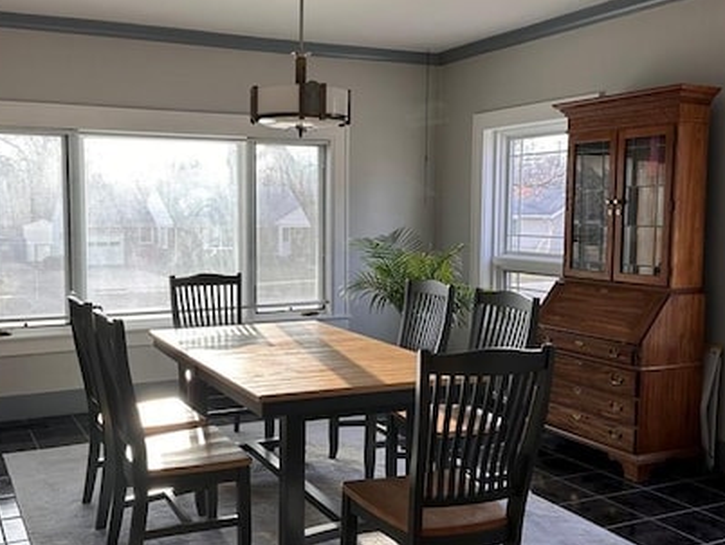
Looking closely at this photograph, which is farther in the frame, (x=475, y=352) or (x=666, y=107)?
(x=666, y=107)

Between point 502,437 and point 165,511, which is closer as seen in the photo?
point 502,437

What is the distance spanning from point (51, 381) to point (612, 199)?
362 centimetres

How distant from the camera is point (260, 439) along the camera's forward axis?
4.66 m

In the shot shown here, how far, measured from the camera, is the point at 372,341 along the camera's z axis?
394 centimetres

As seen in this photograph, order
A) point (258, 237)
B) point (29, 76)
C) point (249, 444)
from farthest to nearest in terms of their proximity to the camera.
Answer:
point (258, 237) > point (29, 76) > point (249, 444)

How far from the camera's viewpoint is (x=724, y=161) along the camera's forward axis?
435 centimetres

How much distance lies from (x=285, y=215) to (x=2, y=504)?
2.96 m

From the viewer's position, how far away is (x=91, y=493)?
3618mm

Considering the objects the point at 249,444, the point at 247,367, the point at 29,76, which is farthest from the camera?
the point at 29,76

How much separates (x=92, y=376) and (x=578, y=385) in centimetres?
261

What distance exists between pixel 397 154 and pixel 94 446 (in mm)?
3541

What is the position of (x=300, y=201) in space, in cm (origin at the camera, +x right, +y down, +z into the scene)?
(-47, -53, 595)

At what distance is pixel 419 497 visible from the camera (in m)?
2.37

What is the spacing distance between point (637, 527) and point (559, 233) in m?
2.33

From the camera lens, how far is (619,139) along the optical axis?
447 cm

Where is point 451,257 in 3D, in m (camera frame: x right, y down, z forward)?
(0.64, -0.11, 5.90)

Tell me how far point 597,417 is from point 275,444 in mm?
1723

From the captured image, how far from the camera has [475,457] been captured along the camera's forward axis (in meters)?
2.43

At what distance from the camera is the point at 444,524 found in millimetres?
2452

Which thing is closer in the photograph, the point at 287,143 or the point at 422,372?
the point at 422,372

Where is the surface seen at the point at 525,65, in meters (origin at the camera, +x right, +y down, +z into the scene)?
(1.10, -1.40, 5.54)

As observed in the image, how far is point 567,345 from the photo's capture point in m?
4.56
